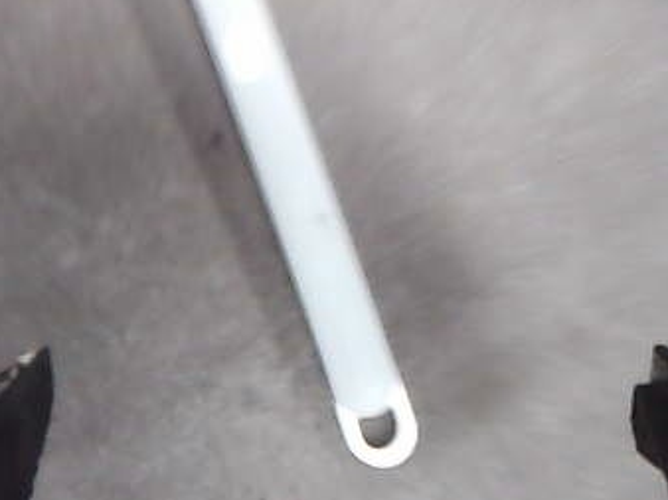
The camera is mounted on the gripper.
(1) Locate the brush handle with one point. If it isn't there, say "missing".
Solution: (287, 188)
